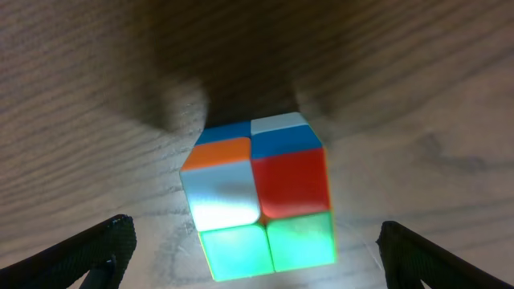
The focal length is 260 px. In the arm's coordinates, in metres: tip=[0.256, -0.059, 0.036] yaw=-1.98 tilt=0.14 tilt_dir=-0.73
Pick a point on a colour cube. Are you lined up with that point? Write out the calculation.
Colour cube: at (254, 179)
Where the gripper would land: (254, 239)
Error right in the picture ≈ 0.000 m
Error up in the picture ≈ 0.024 m
Picture right, in the arm's axes = (cos(yaw), sin(yaw)) = (cos(-1.98), sin(-1.98)) = (-0.398, -0.917)
Picture up, in the arm's axes = (-sin(yaw), cos(yaw)) = (0.917, -0.398)
Move = error right × picture right + error up × picture up = 0.000 × (-0.398, -0.917) + 0.024 × (0.917, -0.398) = (0.022, -0.010) m
Target = tip + move = (0.256, -0.059) + (0.022, -0.010) = (0.278, -0.069) m
Length of the move = √(0.022² + (-0.010)²) = 0.024 m
Lined up (within 0.02 m)? 0.024 ≥ 0.02, so no
